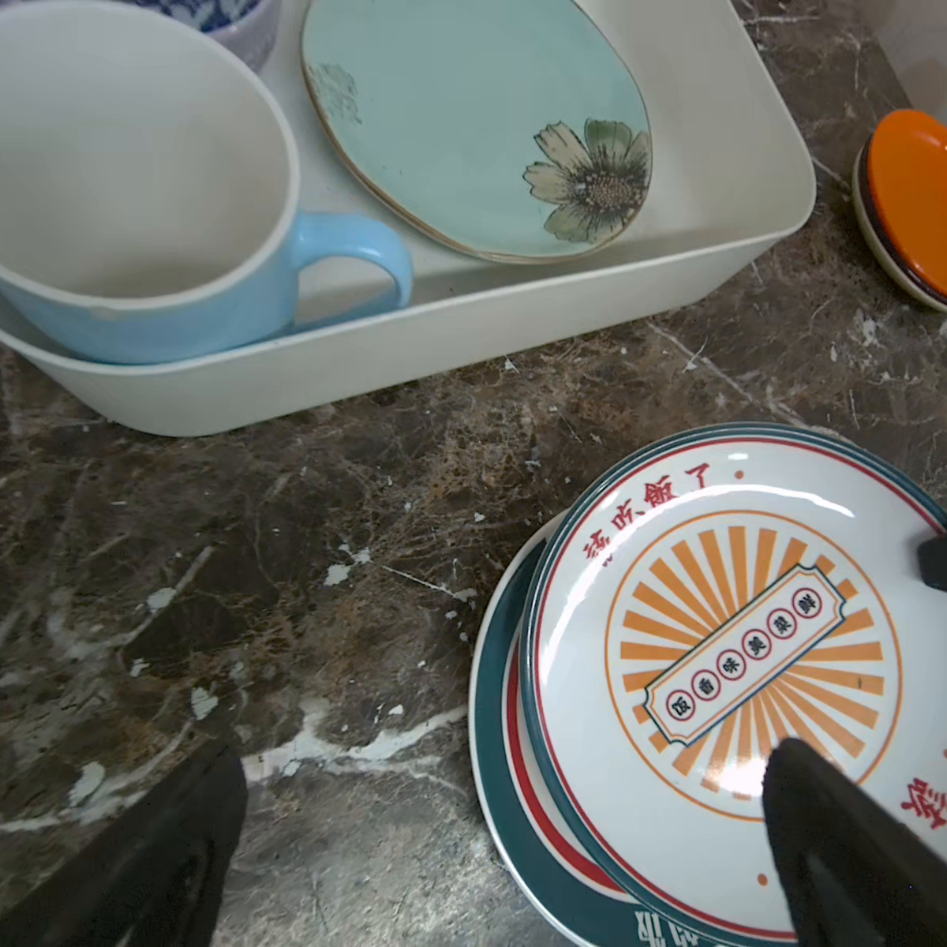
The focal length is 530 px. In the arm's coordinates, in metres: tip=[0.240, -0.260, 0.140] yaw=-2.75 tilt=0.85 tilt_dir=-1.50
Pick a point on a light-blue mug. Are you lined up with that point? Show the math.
Light-blue mug: at (99, 146)
Going straight down, the gripper lands at: (382, 715)
Error right in the image ≈ -0.107 m
Error up in the image ≈ 0.160 m
Image right, in the arm's axes = (cos(yaw), sin(yaw)) = (cos(-2.75), sin(-2.75)) = (-0.924, -0.382)
Image up, in the arm's axes = (-sin(yaw), cos(yaw)) = (0.382, -0.924)
Move = error right × image right + error up × image up = -0.107 × (-0.924, -0.382) + 0.160 × (0.382, -0.924) = (0.160, -0.107) m
Goal = tip + move = (0.240, -0.260) + (0.160, -0.107) = (0.400, -0.367) m
Distance to move = √(0.160² + (-0.107)²) = 0.192 m
Lined up (within 0.02 m)? 0.192 ≥ 0.02, so no
